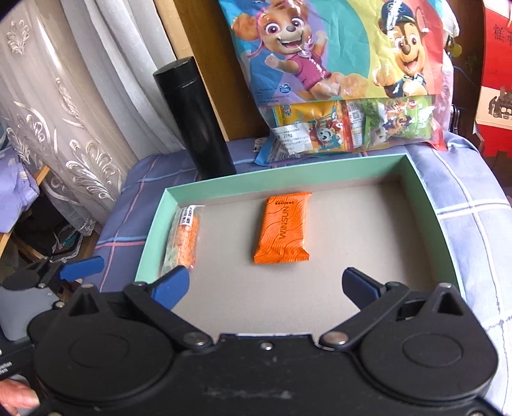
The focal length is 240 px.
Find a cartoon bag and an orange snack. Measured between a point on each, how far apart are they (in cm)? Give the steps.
Cartoon bag: pixel (336, 64), depth ≈ 27.7 cm
Orange snack: pixel (285, 229), depth ≈ 29.8 cm
Offset across the image ≈ 24.1 cm
Depth offset = 29.8 - 27.7 = 2.1 cm
Total distance = √(offset across the image² + depth offset²) = √(24.1² + 2.1²) = 24.2 cm
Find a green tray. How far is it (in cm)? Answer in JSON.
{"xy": [162, 227], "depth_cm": 34.2}
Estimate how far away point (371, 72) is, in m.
0.27
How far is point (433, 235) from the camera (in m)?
0.22
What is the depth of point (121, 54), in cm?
30.9
